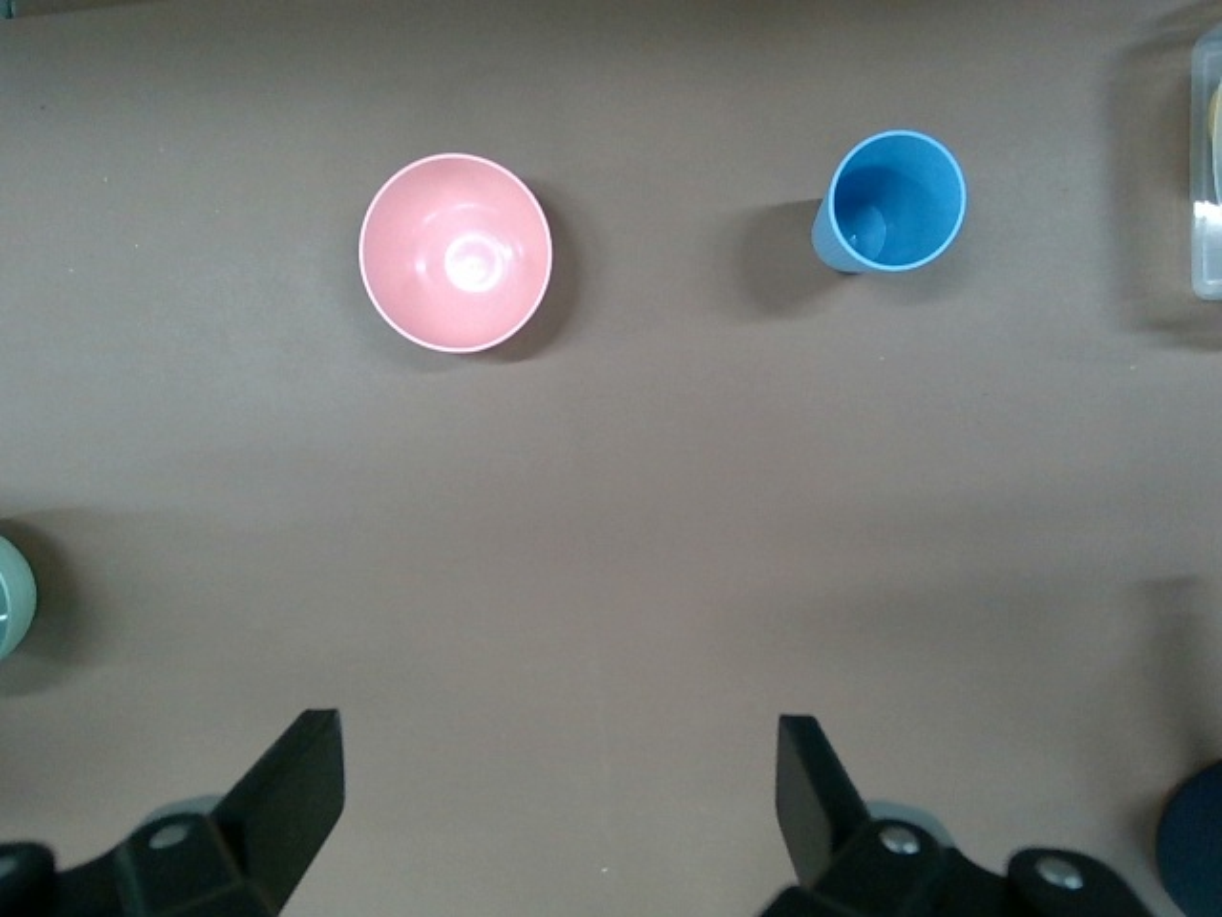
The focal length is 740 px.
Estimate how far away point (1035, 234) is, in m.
0.543
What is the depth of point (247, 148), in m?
0.559
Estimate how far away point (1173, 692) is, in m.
0.578
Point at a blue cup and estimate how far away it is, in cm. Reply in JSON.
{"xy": [892, 209], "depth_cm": 52.6}
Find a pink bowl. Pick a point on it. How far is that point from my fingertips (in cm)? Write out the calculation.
Where the fingertips would meet: at (567, 730), depth: about 16.4 cm
Pink bowl: at (455, 237), depth: about 54.9 cm
Forward = object depth - fingertip depth = 54.9 - 16.4 = 38.5 cm
Right of the fingertips: about -10.9 cm
Down from the fingertips: about -22.6 cm
Total distance = sqrt(forward^2 + right^2 + down^2) = sqrt(38.5^2 + (-10.9)^2 + (-22.6)^2) = 46.0 cm
